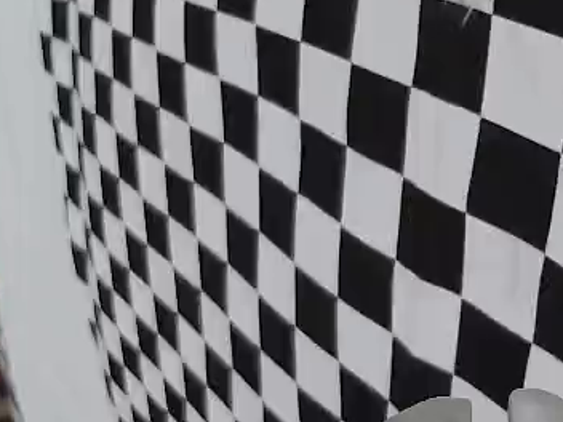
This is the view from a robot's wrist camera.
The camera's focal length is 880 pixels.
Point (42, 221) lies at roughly 46.1 cm from the camera.
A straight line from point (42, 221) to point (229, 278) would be 22.3 cm long.
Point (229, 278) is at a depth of 27.2 cm.
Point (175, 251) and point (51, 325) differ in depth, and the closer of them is point (175, 251).
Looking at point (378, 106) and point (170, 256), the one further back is point (170, 256).
